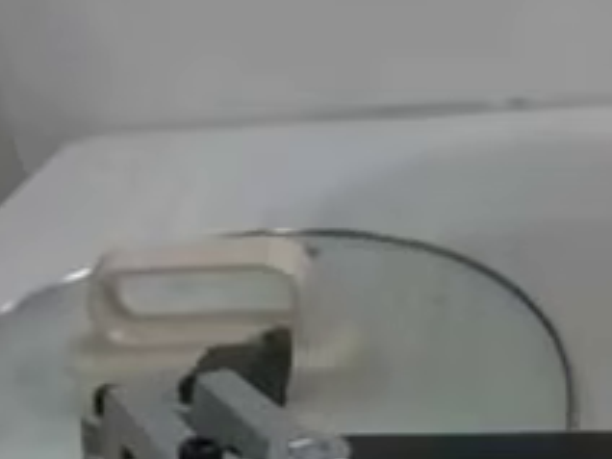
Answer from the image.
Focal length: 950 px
Q1. Estimate depth: pixel (489, 212). Tell me briefly.
A1. Maybe 526 millimetres.

Q2. Who is nearer to the camera, pixel (275, 108) or pixel (134, 229)? Tell me briefly.
A2. Pixel (134, 229), it seems.

Q3. Check whether the distance from the camera to pixel (425, 134) is below 1000 millimetres.
A3. Yes.

Q4. What's the camera's distance to pixel (422, 238)? Tell me briefly.
A4. That's 507 millimetres.

Q5. Tell me if pixel (24, 15) is beyond 400 millimetres from the camera.
A5. Yes.

Q6. If I'm looking through this camera, how far away is pixel (342, 353)? Tell me briefly.
A6. Close to 367 millimetres.

